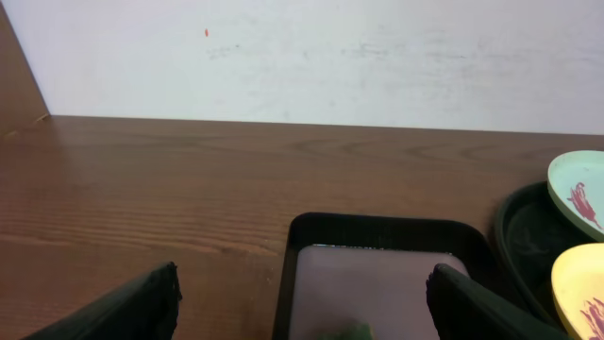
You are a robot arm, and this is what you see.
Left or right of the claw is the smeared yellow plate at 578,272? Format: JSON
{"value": "right"}
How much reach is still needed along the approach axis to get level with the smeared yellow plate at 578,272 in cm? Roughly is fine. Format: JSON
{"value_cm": 14}
